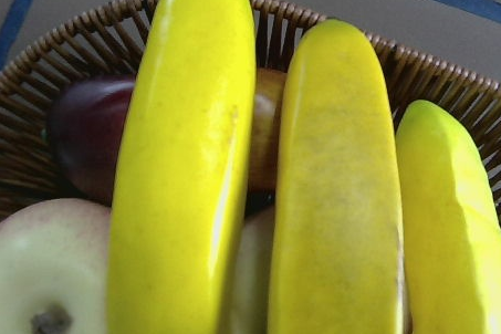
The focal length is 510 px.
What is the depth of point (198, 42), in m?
0.163
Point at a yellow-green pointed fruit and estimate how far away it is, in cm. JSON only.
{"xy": [336, 319], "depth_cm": 11.9}
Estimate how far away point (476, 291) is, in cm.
15.4
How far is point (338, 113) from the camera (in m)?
0.147
